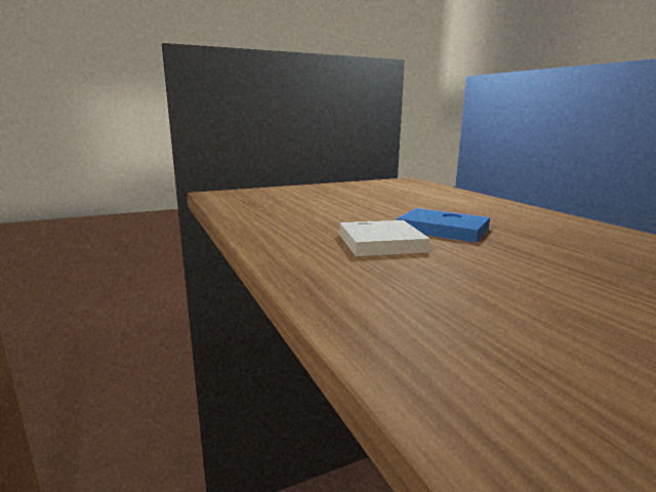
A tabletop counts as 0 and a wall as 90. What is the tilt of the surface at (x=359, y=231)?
About 0 degrees.
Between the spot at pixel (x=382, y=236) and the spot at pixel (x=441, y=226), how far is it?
About 9.8 cm.
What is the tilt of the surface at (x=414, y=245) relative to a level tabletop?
About 90 degrees.
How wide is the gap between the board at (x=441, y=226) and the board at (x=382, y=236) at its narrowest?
About 0.5 cm.
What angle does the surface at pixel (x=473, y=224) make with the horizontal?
About 1 degree.
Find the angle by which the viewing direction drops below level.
About 18 degrees.
